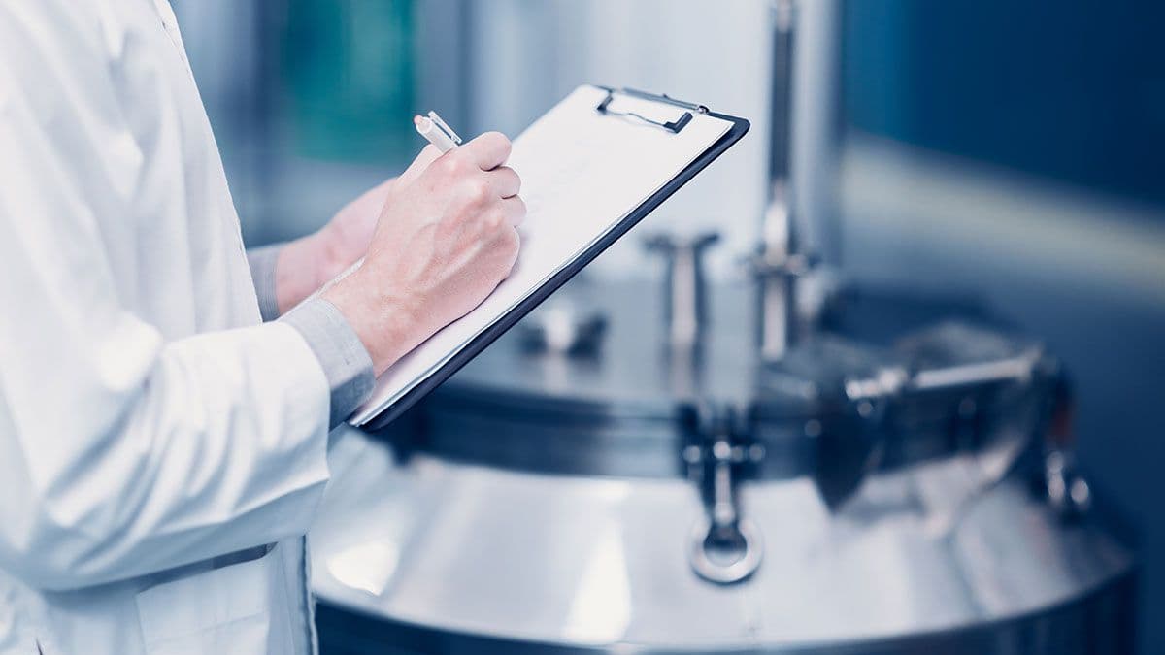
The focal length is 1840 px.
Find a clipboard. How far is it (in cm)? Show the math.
Pixel: (590, 250)
Edge pixels: (374, 429), (706, 108)
Span in the image = √((706 - 374)² + (429 - 108)²) = 462 px
True span ≈ 28.1 cm
Distance from the camera = focal length · true span / span in the image = 1840 · 28.1 / 462 = 111.9 cm
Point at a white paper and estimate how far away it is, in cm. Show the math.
Pixel: (565, 209)
Edge pixels: (359, 422), (663, 104)
Span in the image = √((663 - 359)² + (422 - 104)²) = 440 px
True span ≈ 27.9 cm
Distance from the camera = focal length · true span / span in the image = 1840 · 27.9 / 440 = 116.7 cm
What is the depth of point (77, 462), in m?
0.96
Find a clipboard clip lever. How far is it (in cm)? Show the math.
Pixel: (654, 98)
Edge pixels: (599, 103), (707, 112)
Span in the image = √((707 - 599)² + (112 - 103)²) = 108 px
True span ≈ 7.0 cm
Distance from the camera = focal length · true span / span in the image = 1840 · 7.0 / 108 = 119.3 cm
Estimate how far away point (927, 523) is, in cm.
140.1
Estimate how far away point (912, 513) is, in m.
1.40
